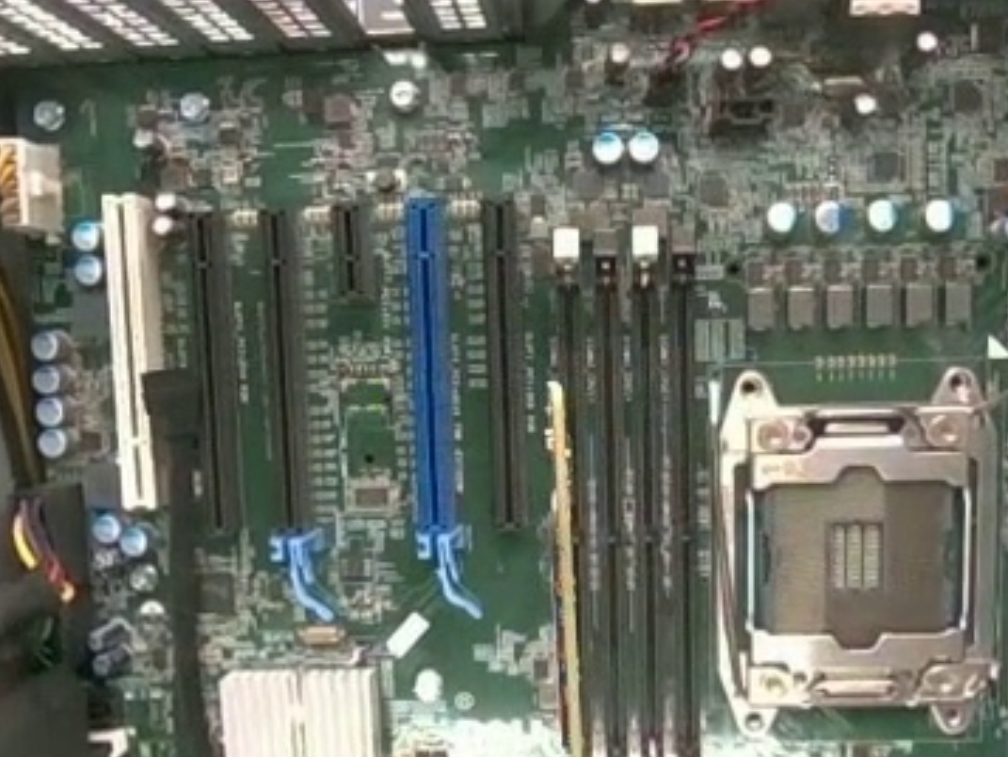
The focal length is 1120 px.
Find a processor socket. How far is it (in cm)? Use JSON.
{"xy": [854, 515], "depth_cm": 30.7}
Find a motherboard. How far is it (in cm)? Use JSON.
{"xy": [696, 425], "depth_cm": 30.8}
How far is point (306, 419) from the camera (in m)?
0.32
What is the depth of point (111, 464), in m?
0.32
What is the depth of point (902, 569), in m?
0.31
